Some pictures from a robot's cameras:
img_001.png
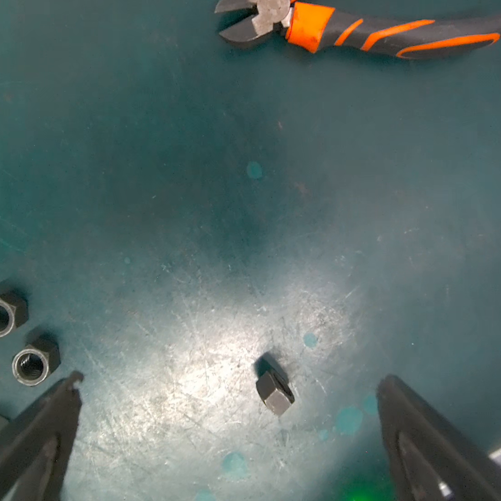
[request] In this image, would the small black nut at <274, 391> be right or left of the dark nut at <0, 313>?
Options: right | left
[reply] right
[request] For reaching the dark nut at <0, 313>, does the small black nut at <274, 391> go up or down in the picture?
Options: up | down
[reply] up
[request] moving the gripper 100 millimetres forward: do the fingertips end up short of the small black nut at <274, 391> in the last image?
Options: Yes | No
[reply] No
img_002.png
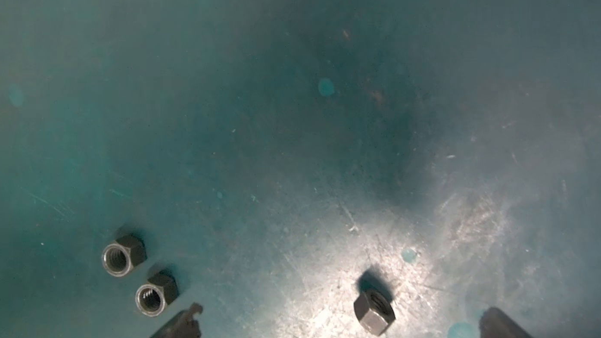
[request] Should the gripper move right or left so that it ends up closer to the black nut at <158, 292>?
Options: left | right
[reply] left
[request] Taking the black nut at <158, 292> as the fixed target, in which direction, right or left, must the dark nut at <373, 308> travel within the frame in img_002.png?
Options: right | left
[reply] left
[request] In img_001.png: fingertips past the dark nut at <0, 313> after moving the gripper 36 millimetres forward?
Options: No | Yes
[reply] No
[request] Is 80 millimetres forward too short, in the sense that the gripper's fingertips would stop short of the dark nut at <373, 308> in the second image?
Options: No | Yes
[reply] No
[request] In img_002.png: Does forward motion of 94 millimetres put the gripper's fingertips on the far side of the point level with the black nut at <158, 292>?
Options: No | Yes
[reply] Yes
